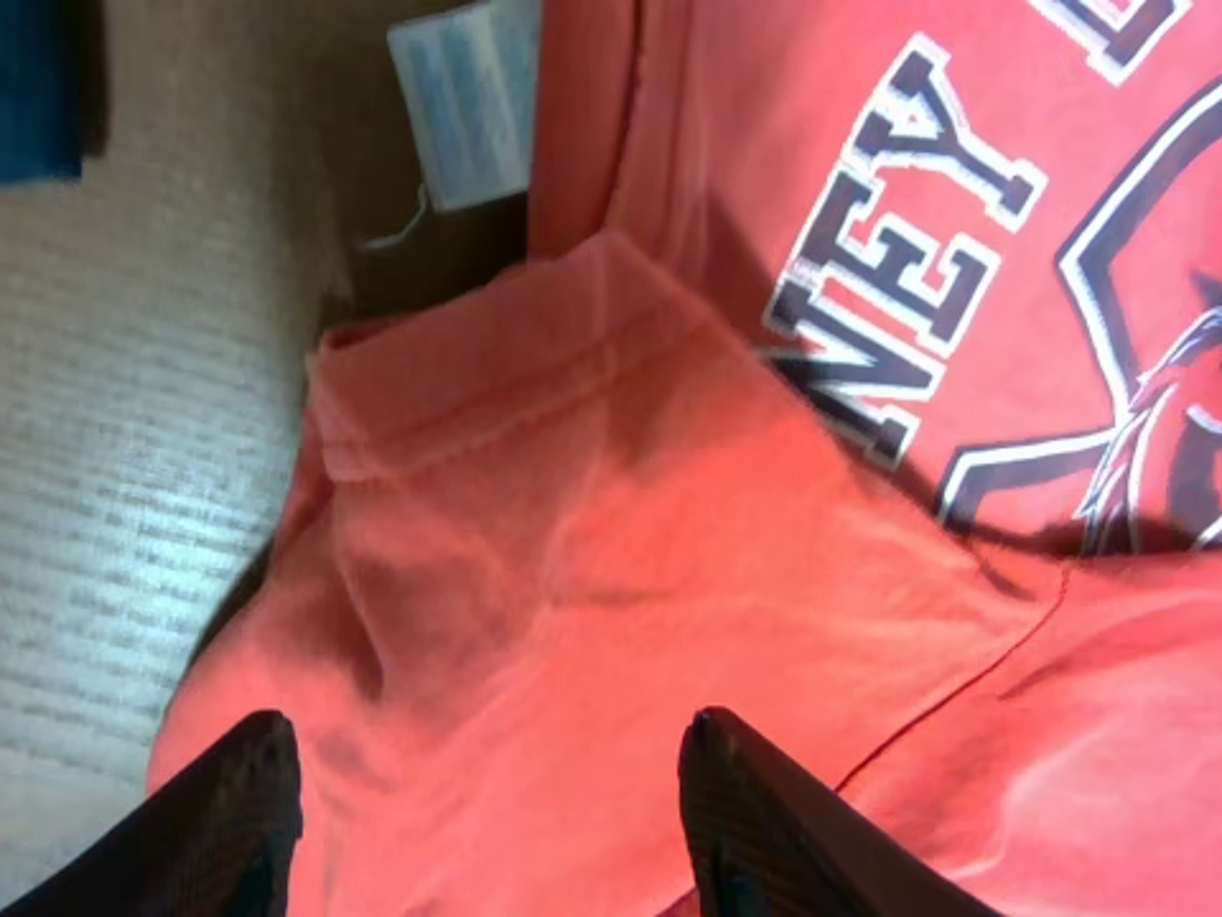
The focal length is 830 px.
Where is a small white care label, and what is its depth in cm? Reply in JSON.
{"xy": [467, 49], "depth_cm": 14.7}
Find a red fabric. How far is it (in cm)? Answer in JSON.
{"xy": [1073, 408], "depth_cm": 18.7}
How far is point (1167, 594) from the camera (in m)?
0.197
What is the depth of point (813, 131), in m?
0.161
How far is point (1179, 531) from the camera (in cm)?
19.6
